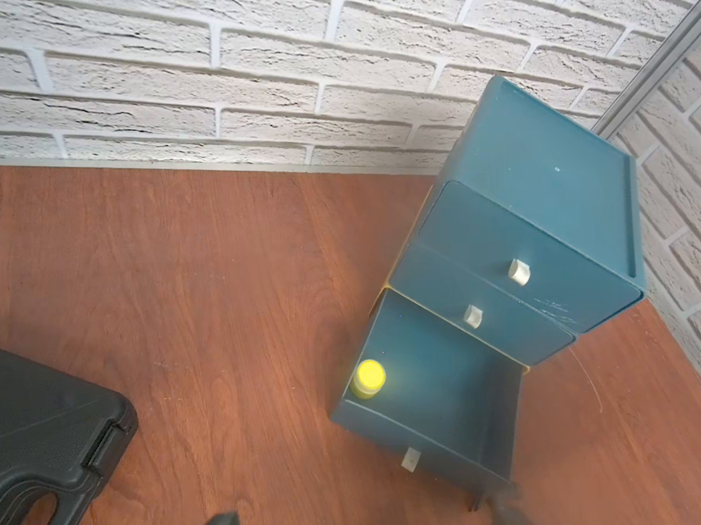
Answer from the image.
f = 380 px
Q1. Say whether the point at <381, 448> sits closer to the lens than the point at <57, 86> does.
A1. Yes.

Q2. Say whether the point at <280, 354> sits closer to the lens than the point at <28, 366> does.
A2. No.

Q3. Say whether the point at <660, 521> sits closer to the lens than the point at <676, 25> does.
A3. Yes.

Q4. What is the depth value of the point at <566, 296>?
A4. About 33.1 centimetres.

Q5. If you stretched a string from the point at <381, 448> straight to the point at <57, 86>, how long would it be?
A5. About 51.5 centimetres.

